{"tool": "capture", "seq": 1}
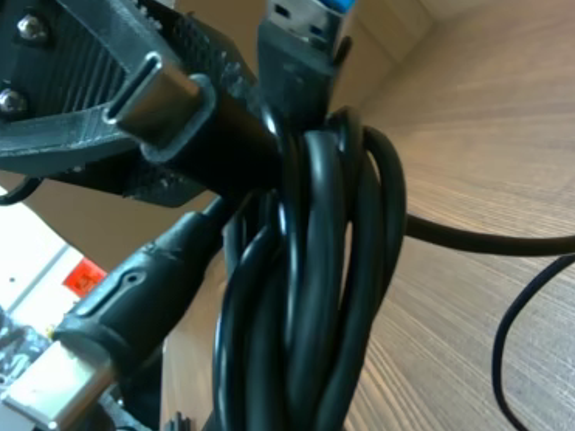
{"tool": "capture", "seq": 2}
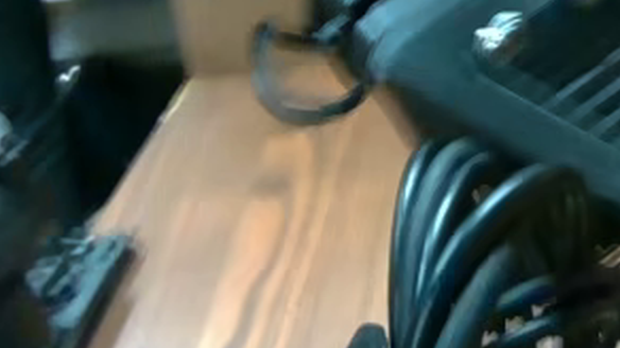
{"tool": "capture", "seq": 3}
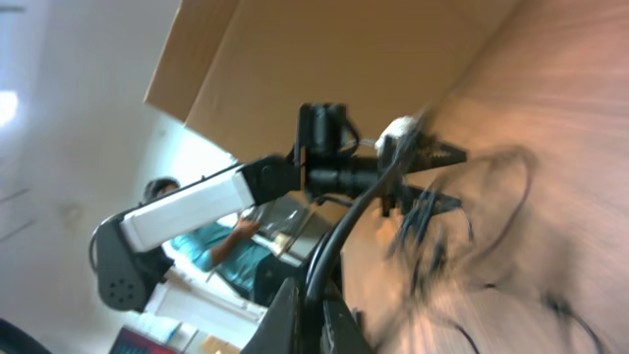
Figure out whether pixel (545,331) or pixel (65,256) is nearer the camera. pixel (545,331)
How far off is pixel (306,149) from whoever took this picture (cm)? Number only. 43.4
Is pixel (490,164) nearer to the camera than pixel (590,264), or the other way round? pixel (590,264)
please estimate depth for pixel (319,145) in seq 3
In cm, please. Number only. 42.5
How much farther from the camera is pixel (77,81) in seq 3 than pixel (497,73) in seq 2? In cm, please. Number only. 224.5
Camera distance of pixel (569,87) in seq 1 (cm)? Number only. 47.0
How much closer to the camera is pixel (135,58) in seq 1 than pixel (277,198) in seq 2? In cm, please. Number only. 54.7
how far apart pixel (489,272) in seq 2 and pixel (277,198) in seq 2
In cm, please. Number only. 57.1
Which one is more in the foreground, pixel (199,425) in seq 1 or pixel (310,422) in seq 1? pixel (310,422) in seq 1
